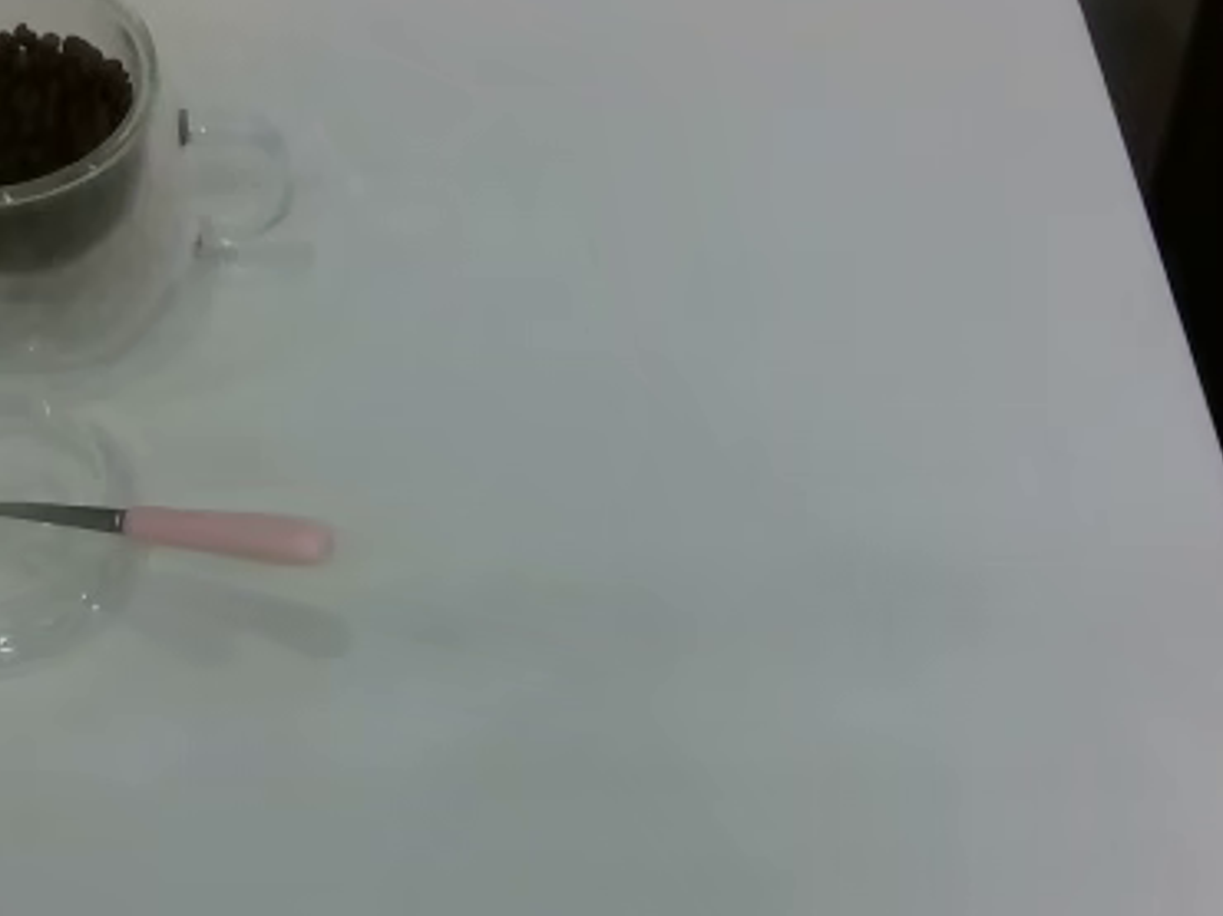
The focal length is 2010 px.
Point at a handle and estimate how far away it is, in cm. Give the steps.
Pixel: (279, 540)
Edge pixels: (123, 524), (331, 545)
Apparent span = √((331 - 123)² + (545 - 524)²) = 209 px
True span ≈ 5.7 cm
Distance = focal length · true span / apparent span = 2010 · 5.7 / 209 = 54.8 cm
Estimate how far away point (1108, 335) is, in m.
0.580
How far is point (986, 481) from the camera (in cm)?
55.7
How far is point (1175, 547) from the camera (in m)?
0.546
